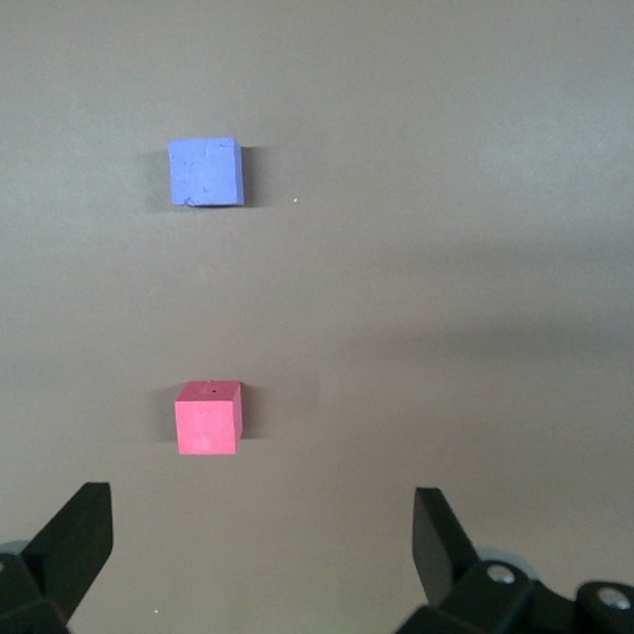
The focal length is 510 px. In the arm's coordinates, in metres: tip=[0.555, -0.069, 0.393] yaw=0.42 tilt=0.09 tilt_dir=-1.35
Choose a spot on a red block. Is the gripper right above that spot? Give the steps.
Red block: pixel (208, 406)
Where the gripper would land: (292, 317)
Gap right in the picture ≈ -0.086 m
Gap up in the picture ≈ -0.081 m
Picture right, in the arm's axes = (cos(yaw), sin(yaw)) = (cos(0.42), sin(0.42)) = (0.913, 0.408)
Picture up, in the arm's axes = (-sin(yaw), cos(yaw)) = (-0.408, 0.913)
Move = gap right × picture right + gap up × picture up = -0.086 × (0.913, 0.408) + (-0.081) × (-0.408, 0.913) = (-0.045, -0.109) m
Goal = tip + move = (0.555, -0.069) + (-0.045, -0.109) = (0.510, -0.178) m
Distance to move = √((-0.045)² + (-0.109)²) = 0.118 m
Lined up (within 0.02 m)? 0.118 ≥ 0.02, so no
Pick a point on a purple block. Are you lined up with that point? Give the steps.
Purple block: pixel (205, 164)
Where the gripper would land: (292, 317)
Gap right in the picture ≈ -0.075 m
Gap up in the picture ≈ 0.154 m
Picture right, in the arm's axes = (cos(yaw), sin(yaw)) = (cos(0.42), sin(0.42)) = (0.913, 0.408)
Picture up, in the arm's axes = (-sin(yaw), cos(yaw)) = (-0.408, 0.913)
Move = gap right × picture right + gap up × picture up = -0.075 × (0.913, 0.408) + 0.154 × (-0.408, 0.913) = (-0.131, 0.110) m
Goal = tip + move = (0.555, -0.069) + (-0.131, 0.110) = (0.424, 0.041) m
Distance to move = √((-0.131)² + 0.110²) = 0.171 m
Lined up (within 0.02 m)? 0.171 ≥ 0.02, so no
